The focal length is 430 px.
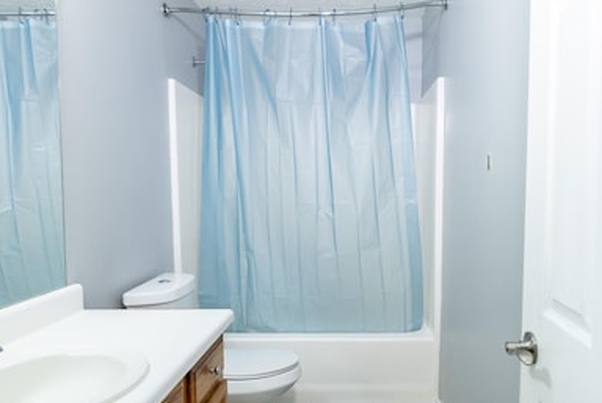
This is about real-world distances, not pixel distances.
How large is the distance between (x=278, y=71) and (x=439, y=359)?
1855mm

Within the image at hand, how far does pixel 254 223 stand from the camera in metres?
2.48

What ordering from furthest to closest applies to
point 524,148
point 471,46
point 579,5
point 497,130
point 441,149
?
point 441,149 → point 471,46 → point 497,130 → point 524,148 → point 579,5

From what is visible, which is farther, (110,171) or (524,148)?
(110,171)

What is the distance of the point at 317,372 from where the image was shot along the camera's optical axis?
2.44 m

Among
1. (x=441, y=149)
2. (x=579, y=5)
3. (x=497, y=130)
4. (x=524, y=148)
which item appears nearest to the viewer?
(x=579, y=5)

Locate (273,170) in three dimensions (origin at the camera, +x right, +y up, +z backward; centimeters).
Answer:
(-14, 17, -246)

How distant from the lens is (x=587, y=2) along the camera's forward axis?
0.68m

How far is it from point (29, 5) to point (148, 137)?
0.79 metres

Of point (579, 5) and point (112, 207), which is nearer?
point (579, 5)

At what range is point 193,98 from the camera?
261 cm

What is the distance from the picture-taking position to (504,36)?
53.1 inches

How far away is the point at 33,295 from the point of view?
135 centimetres

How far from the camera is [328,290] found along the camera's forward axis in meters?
2.48

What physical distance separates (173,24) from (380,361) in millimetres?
2144

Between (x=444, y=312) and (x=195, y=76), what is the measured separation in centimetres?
198

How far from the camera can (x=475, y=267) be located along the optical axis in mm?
1659

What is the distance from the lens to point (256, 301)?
2499 millimetres

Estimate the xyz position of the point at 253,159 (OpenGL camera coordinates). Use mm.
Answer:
(-254, 231, -2474)

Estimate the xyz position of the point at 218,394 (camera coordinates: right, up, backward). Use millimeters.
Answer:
(-267, -646, -1438)

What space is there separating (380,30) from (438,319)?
1644 mm

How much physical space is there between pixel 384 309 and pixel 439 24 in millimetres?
1613

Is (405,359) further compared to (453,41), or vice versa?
(405,359)
